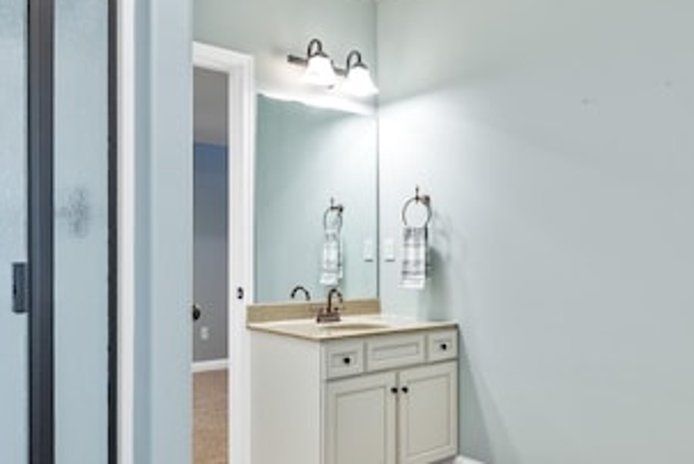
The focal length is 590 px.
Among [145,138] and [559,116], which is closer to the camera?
[145,138]

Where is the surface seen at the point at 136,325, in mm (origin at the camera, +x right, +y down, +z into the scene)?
(-608, 267, 1599)

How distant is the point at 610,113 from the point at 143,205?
2035 millimetres

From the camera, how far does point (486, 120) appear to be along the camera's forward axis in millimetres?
3107

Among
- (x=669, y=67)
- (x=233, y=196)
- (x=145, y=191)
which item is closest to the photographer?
(x=145, y=191)

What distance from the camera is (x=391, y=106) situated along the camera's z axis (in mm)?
3581

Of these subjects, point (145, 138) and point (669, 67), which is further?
point (669, 67)

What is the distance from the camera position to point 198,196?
6.45 metres

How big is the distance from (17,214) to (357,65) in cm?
235

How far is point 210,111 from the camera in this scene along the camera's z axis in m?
5.31

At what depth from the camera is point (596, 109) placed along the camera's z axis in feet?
8.95

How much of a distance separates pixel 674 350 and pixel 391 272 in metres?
1.47

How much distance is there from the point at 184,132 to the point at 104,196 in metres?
0.30

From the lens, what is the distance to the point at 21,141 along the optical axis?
1.49 meters

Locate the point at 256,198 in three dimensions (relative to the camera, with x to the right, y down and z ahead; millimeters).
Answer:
(-501, -171, 3068)

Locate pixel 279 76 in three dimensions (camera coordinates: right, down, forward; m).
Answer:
(-0.40, -0.84, 3.22)

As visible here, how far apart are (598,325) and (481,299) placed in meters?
0.57

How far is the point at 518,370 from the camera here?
295cm

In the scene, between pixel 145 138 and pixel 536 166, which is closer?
pixel 145 138

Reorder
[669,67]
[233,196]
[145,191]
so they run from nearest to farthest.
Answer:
[145,191], [669,67], [233,196]

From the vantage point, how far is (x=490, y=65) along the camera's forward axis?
311 centimetres

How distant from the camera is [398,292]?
3480 millimetres

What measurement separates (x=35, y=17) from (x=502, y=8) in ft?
7.49
